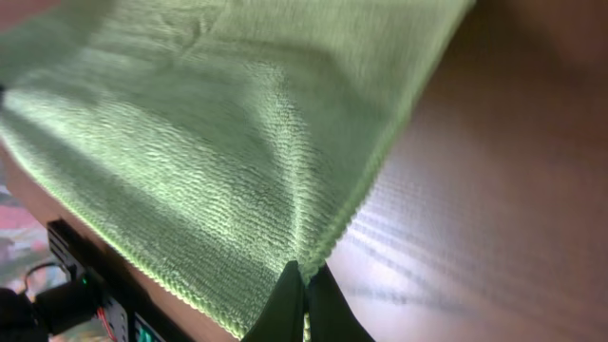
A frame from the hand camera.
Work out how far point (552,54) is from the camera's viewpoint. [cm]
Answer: 13.4 centimetres
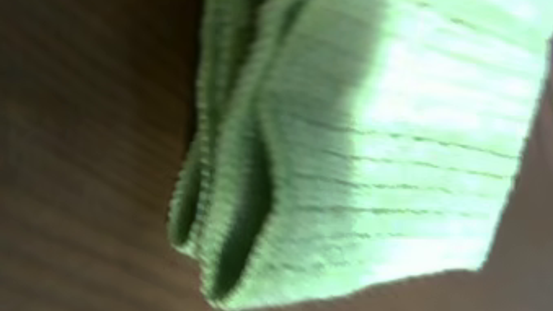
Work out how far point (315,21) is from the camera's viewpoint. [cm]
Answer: 11.9 centimetres
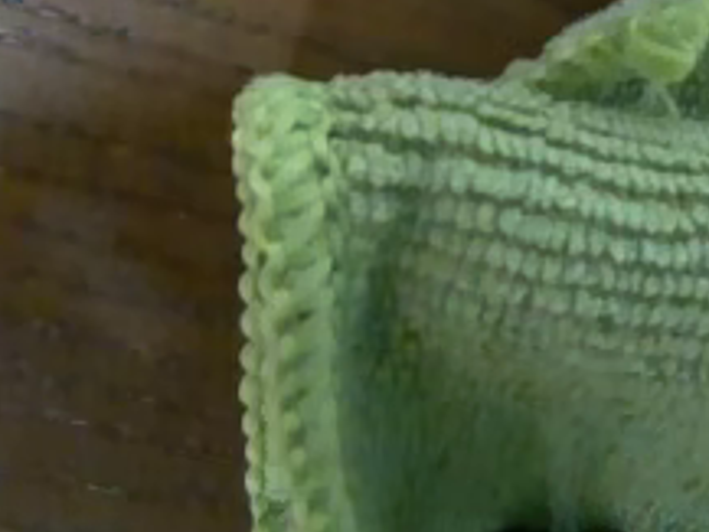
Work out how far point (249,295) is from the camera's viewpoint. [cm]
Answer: 7.9 centimetres
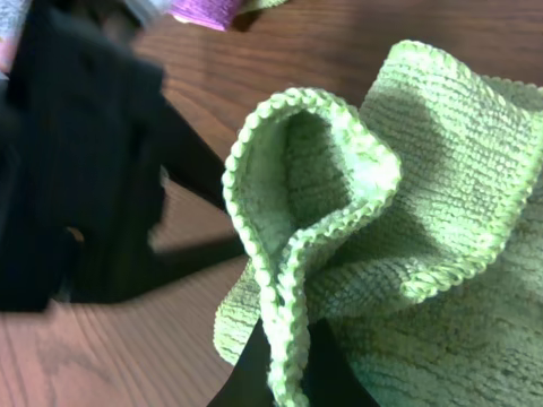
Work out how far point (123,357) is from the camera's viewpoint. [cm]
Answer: 24.5 centimetres
